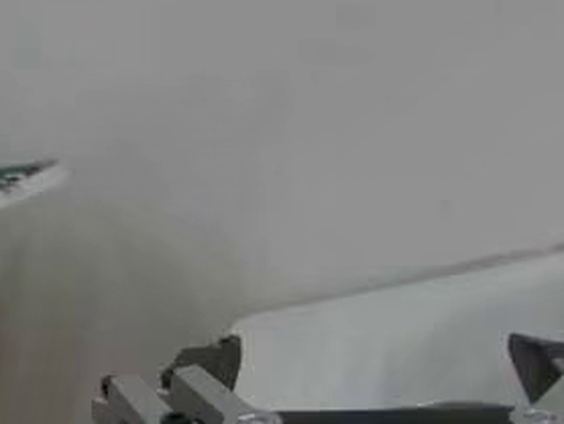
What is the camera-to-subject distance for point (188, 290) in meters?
0.760

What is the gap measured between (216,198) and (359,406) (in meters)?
0.316

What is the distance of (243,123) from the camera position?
0.700 metres

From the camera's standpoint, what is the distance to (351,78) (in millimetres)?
662

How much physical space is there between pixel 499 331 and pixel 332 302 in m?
0.203

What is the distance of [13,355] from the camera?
2.747 ft

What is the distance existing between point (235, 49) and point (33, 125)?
9.67 inches

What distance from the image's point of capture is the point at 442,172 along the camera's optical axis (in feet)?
2.175

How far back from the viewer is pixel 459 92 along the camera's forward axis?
64.0 cm

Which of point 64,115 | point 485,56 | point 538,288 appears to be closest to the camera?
point 538,288

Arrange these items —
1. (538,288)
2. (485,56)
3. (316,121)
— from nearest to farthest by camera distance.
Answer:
(538,288) → (485,56) → (316,121)

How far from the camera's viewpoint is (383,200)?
26.94 inches

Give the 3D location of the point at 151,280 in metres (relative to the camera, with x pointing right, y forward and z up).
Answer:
(-0.144, 0.768, -0.076)

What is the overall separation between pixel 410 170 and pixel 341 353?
0.677 feet

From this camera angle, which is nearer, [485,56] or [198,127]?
[485,56]

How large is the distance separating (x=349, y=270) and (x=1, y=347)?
439 mm

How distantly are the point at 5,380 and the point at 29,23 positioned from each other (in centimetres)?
42.6

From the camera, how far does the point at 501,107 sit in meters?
0.634

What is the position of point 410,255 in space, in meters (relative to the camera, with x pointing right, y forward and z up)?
(0.135, 0.692, -0.045)

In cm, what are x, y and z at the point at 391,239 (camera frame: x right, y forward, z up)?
(11.6, 69.2, -2.8)

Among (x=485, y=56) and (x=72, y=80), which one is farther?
(x=72, y=80)

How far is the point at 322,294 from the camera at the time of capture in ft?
2.388

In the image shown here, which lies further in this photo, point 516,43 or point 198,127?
point 198,127
